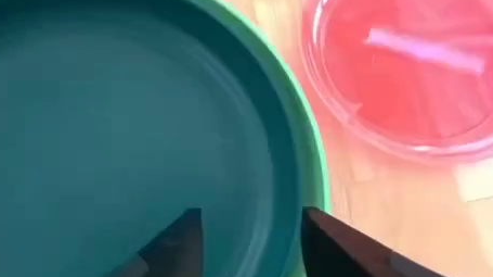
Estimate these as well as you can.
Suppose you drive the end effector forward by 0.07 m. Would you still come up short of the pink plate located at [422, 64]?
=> yes
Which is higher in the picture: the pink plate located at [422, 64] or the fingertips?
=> the pink plate located at [422, 64]
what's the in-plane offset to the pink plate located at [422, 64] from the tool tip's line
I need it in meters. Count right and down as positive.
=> [0.121, -0.041]
